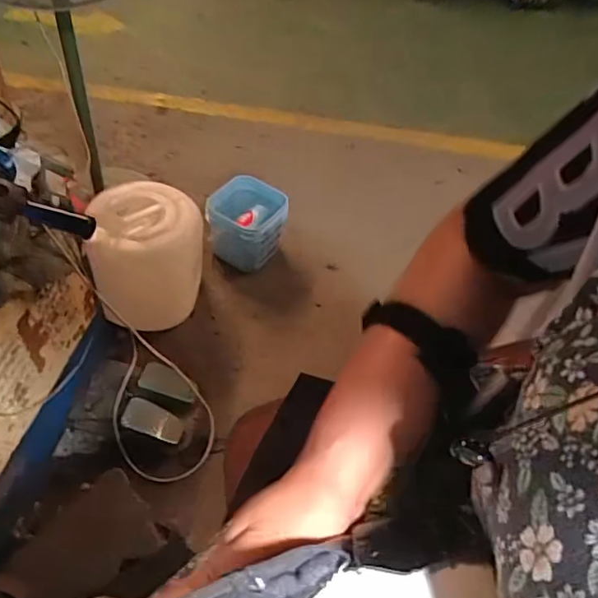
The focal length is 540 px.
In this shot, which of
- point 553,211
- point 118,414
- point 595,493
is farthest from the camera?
point 118,414

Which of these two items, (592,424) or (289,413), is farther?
(289,413)

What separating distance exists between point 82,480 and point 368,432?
3.734ft

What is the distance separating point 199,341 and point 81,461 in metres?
0.44

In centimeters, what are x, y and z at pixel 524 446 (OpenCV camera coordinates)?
(9.6, 6.4, 24.8)

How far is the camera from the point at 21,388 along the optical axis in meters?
0.97

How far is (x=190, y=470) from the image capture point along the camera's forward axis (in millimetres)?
1295

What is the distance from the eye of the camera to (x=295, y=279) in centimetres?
172.1

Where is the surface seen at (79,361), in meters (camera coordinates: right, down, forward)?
(-0.493, 0.139, 1.168)

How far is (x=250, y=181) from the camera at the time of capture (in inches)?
65.83

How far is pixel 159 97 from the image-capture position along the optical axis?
221.6 cm

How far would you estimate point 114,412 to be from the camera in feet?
4.16

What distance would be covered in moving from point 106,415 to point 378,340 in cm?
113.9

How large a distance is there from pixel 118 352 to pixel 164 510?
1.348 ft

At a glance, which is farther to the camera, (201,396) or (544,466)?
(201,396)

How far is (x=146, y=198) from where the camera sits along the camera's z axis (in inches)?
54.80

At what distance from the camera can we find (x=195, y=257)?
1426mm

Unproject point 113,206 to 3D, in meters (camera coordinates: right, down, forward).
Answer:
(-0.484, -0.240, 1.346)

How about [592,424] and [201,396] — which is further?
[201,396]

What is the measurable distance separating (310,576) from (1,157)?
1.919 ft

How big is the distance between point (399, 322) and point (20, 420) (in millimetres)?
889

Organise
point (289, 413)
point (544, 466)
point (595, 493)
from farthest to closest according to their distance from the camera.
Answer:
point (289, 413)
point (544, 466)
point (595, 493)

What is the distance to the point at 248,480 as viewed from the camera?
1.872 ft
